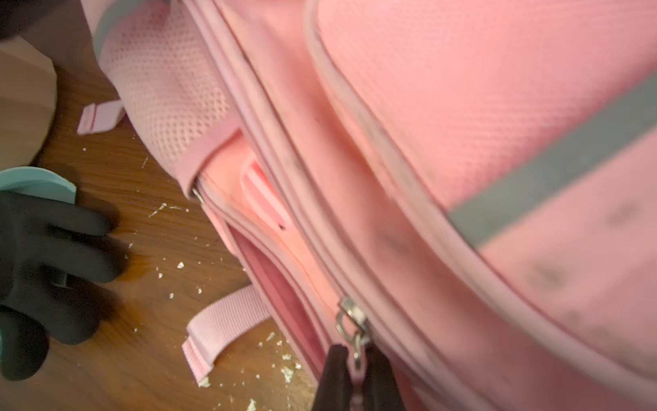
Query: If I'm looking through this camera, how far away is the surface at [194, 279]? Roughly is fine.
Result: I'd say 21cm.
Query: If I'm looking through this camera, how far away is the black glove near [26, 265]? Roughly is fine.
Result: I'd say 21cm.
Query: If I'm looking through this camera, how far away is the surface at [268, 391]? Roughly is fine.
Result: I'd say 18cm.
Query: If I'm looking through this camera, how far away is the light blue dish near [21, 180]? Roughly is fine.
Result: I'd say 24cm.
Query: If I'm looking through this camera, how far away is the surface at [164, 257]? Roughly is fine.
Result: I'd say 23cm.
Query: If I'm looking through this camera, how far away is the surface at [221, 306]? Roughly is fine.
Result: I'd say 19cm.
